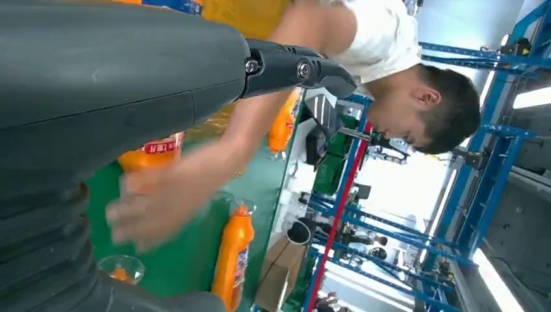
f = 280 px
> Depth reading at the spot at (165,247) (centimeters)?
49.2
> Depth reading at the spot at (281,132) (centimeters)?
69.8
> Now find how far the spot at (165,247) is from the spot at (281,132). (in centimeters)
36.8
